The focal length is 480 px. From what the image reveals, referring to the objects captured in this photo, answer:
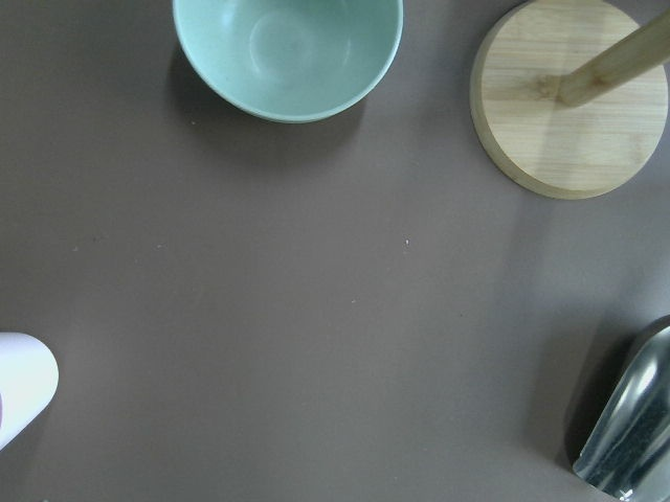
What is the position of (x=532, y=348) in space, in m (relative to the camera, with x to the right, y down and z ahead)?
(0.143, 0.072, 0.353)

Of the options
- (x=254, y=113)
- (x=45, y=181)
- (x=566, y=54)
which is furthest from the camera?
(x=566, y=54)

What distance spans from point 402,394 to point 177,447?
0.157 m

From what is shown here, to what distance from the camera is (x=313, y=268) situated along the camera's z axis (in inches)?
13.31

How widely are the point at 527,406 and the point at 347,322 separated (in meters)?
0.146

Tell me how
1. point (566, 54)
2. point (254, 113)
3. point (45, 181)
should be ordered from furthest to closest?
point (566, 54)
point (45, 181)
point (254, 113)

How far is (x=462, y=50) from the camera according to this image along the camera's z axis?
353mm

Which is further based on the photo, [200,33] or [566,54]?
[566,54]

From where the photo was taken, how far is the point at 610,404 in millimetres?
328

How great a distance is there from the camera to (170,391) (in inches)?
12.84

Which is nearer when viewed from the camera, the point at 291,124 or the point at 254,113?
the point at 254,113

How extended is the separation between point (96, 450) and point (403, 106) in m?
0.315

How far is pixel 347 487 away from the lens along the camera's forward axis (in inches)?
13.24

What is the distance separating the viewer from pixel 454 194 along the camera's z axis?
350mm

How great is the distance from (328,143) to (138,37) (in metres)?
0.148

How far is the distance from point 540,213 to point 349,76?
0.562 ft

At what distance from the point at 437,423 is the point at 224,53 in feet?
0.955

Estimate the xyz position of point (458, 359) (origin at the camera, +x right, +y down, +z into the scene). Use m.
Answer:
(0.087, 0.079, 0.347)

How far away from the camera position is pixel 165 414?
32.5 cm

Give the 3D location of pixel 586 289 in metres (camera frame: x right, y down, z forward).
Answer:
(0.185, 0.029, 0.358)

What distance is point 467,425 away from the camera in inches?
13.63

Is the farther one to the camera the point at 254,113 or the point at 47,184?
the point at 47,184

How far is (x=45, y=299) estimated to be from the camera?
320mm
